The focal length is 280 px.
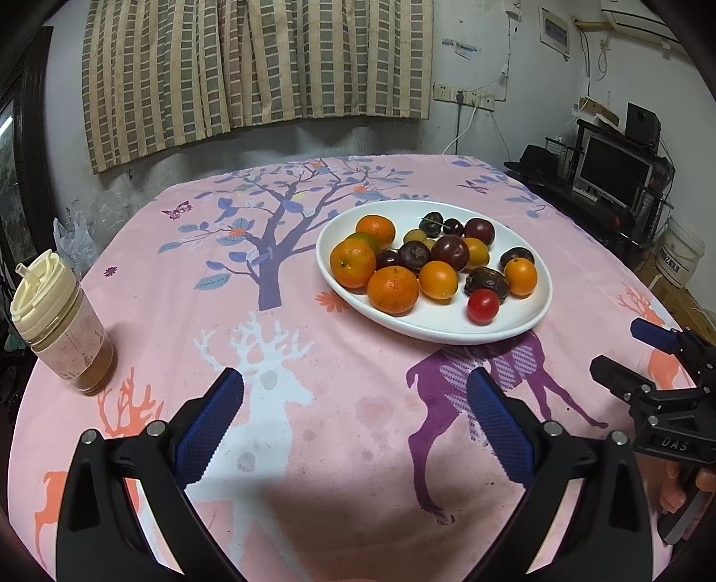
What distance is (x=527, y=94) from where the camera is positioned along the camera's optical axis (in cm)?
92.2

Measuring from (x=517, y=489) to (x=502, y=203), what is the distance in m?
0.49

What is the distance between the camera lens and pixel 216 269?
299mm

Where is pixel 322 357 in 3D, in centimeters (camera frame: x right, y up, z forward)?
(-2.5, -4.9, 21.1)

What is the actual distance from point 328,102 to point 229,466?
1.05 m

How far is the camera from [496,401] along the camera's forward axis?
0.267 ft

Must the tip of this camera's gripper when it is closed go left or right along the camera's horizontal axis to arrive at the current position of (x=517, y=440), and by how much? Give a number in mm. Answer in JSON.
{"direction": "right", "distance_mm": 49}

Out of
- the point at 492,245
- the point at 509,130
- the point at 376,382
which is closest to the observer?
the point at 376,382

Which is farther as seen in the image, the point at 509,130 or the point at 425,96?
the point at 509,130

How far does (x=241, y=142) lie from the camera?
0.91 m

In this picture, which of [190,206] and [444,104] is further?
[444,104]

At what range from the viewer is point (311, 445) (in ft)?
0.52

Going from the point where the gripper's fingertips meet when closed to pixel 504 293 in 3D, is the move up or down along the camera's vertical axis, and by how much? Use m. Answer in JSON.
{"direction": "up", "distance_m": 0.035}

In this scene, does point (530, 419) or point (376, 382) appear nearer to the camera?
point (530, 419)

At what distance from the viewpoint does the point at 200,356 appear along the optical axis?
8.13 inches

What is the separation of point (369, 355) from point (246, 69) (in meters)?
1.02

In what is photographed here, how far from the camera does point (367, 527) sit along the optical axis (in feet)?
0.38

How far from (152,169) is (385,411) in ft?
4.15

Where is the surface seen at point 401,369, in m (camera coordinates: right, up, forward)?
(0.036, -0.057, 0.204)

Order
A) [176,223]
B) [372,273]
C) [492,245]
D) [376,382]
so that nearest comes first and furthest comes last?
[376,382] → [372,273] → [492,245] → [176,223]

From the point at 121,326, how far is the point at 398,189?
0.49 meters

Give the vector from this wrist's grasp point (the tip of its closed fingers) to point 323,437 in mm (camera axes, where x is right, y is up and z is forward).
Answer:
(-20, -59, 32)

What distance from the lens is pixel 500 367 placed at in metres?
0.20

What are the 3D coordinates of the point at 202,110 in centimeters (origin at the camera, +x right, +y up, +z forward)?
(-52.7, 64.0, 69.0)

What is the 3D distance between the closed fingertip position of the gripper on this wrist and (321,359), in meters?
0.08

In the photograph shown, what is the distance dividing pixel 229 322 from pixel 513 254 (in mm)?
312

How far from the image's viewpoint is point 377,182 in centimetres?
50.5
